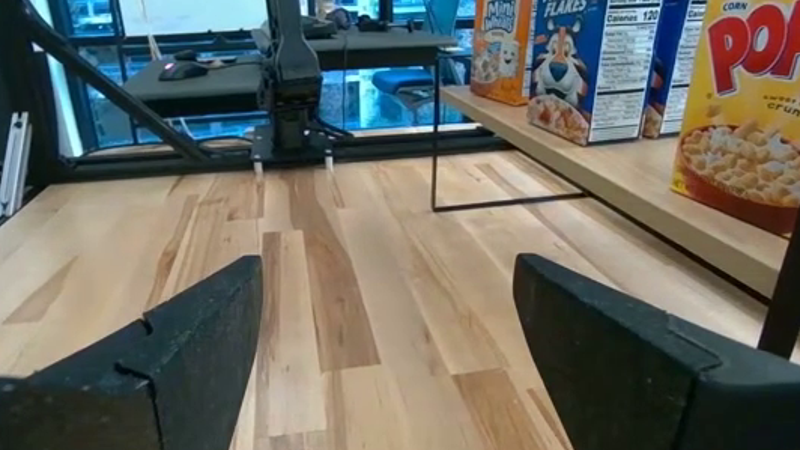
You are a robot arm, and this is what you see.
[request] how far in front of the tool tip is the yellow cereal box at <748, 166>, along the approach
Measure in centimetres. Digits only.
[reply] 9.8
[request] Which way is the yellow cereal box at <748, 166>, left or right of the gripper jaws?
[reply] right
